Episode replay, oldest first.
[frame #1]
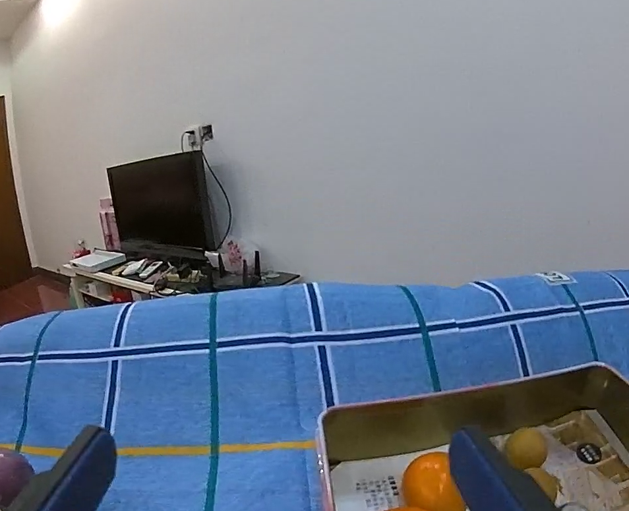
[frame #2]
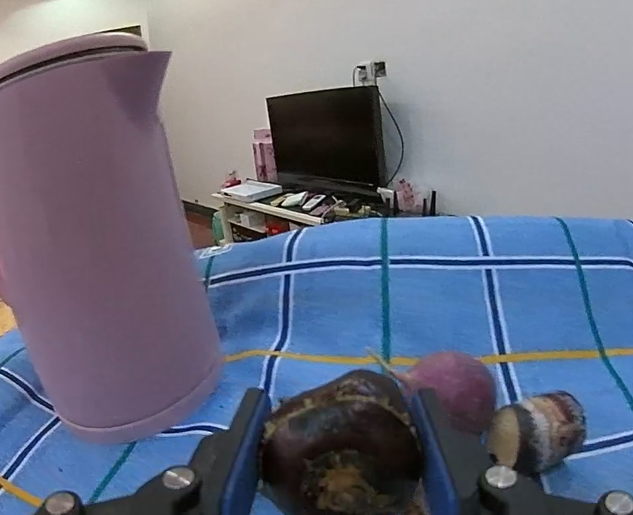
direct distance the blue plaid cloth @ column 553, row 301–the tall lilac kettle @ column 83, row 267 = 0.3 metres
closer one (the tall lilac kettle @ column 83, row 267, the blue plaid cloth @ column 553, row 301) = the tall lilac kettle
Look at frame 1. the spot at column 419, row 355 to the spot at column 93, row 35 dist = 2.8 metres
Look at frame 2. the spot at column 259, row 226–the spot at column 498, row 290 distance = 2.0 metres
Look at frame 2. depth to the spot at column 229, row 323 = 0.3 metres
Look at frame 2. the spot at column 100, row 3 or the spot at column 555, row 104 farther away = the spot at column 100, row 3
